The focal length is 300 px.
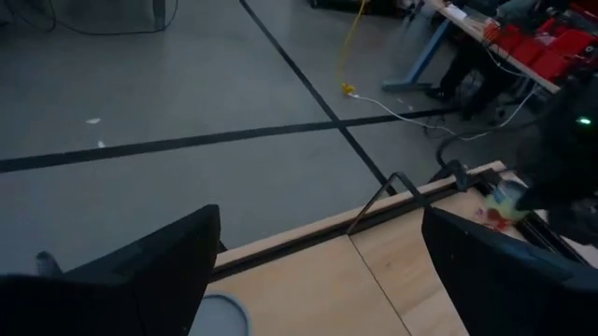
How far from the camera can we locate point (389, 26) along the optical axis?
13.167 ft

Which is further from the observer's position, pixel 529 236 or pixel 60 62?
pixel 60 62

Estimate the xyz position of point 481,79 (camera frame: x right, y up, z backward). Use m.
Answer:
(1.733, 0.879, -2.880)

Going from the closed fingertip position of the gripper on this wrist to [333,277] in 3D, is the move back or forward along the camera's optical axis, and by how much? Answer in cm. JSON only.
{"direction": "forward", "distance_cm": 26.3}

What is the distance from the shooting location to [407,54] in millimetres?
3568

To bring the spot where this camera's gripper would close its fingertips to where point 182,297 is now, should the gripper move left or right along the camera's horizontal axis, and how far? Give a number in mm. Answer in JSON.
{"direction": "left", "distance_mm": 41}

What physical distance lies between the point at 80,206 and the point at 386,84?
8.092ft

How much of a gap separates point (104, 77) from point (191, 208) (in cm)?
105.6

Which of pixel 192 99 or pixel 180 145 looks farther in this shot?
pixel 192 99

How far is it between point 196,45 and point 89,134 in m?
1.18

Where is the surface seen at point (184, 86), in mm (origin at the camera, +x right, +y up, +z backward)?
(-754, 549, -1948)

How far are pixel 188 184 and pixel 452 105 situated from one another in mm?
2612

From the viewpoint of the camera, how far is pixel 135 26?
221.2 centimetres

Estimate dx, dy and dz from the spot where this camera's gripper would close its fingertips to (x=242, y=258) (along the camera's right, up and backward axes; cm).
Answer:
(-8.5, -9.1, -27.5)

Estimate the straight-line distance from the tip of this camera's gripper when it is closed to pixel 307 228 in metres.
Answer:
0.35

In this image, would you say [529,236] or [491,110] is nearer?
[529,236]

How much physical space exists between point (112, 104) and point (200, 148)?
21.80 inches

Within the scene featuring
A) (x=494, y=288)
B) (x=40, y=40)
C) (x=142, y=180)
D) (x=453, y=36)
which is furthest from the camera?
(x=453, y=36)

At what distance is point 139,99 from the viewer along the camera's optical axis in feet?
5.72

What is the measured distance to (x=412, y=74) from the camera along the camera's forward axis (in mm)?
2792

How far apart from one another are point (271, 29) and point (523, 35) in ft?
6.68

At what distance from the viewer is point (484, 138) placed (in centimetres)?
270.8

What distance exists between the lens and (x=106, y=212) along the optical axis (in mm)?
1248

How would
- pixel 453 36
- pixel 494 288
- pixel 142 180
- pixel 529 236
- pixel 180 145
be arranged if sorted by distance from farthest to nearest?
pixel 453 36 → pixel 180 145 → pixel 142 180 → pixel 529 236 → pixel 494 288

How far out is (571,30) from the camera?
160.9 cm

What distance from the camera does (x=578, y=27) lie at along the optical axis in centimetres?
161.2

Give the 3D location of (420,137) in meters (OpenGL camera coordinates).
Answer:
(0.944, 0.267, -2.399)
